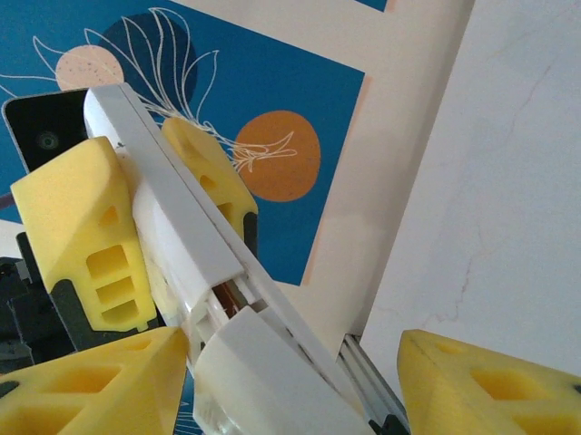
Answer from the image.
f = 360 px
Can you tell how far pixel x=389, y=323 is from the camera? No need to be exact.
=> about 23 inches
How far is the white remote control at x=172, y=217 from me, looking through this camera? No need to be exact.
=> about 3 inches
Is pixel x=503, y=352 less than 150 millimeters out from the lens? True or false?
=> false
